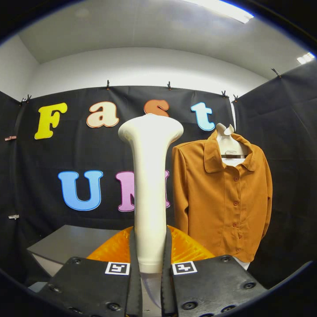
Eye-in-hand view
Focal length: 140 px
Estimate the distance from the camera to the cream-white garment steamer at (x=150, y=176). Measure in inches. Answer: About 5.3 inches.
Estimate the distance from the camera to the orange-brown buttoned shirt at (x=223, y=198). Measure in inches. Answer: About 16.6 inches.
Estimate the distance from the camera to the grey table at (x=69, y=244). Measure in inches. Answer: About 14.2 inches.
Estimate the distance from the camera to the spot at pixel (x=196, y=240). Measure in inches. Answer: About 14.8 inches.
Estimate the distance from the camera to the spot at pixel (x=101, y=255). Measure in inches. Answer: About 2.8 inches.
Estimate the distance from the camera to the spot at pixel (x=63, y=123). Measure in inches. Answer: About 33.3 inches.
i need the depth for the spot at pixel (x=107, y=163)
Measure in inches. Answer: About 35.5 inches.
